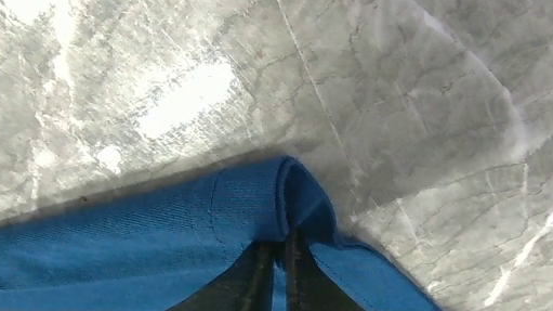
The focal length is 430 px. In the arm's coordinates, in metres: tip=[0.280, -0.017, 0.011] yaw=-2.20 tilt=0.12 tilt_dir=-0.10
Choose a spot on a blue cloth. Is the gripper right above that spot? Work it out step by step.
Blue cloth: pixel (132, 255)
Spot straight below the gripper: (280, 234)
Error right in the image ~ -0.054 m
Error up in the image ~ -0.009 m
Image right, in the arm's axes = (cos(yaw), sin(yaw)) = (cos(-2.20), sin(-2.20)) = (-0.589, -0.808)
Image up, in the arm's axes = (-sin(yaw), cos(yaw)) = (0.808, -0.589)
Move = error right * image right + error up * image up = -0.054 * (-0.589, -0.808) + (-0.009) * (0.808, -0.589) = (0.025, 0.049) m
New position = tip + move = (0.280, -0.017) + (0.025, 0.049) = (0.305, 0.032) m
Length of the move = sqrt(0.025**2 + 0.049**2) = 0.055 m
Lined up (within 0.02 m)? 0.055 >= 0.02, so no
